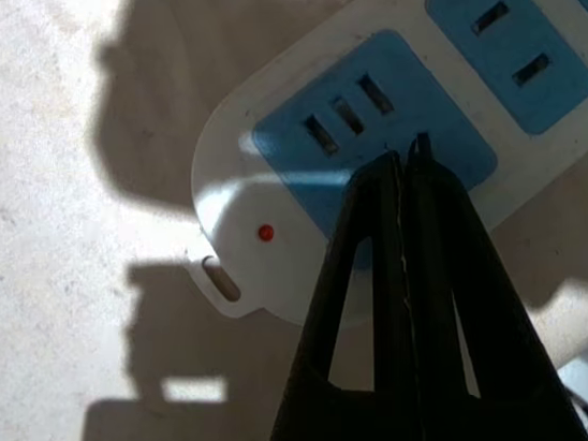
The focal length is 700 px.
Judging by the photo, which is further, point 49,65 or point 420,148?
point 49,65

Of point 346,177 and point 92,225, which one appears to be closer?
point 346,177

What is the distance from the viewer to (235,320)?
0.549 ft

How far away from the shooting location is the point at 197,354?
0.549ft

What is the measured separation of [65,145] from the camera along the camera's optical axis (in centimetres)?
16.8

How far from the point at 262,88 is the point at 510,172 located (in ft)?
0.18

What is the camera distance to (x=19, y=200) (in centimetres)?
16.7

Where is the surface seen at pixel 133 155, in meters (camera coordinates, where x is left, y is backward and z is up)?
(0.037, -0.167, 0.015)

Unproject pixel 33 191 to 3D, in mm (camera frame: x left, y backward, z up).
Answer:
(60, -167, 7)

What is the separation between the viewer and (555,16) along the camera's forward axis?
0.14 m

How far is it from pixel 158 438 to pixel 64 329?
3.3cm

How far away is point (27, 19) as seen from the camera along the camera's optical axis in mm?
168

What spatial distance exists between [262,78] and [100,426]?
88 millimetres

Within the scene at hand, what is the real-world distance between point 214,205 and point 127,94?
4.1cm

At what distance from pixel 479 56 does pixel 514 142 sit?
0.02 meters

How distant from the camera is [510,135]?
0.469ft

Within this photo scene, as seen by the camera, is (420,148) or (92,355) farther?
(92,355)

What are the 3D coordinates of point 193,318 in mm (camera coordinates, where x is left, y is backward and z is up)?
(23, -167, -23)

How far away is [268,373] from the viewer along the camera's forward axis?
0.17 m

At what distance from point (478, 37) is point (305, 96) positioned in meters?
0.04

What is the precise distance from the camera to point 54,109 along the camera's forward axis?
168 mm
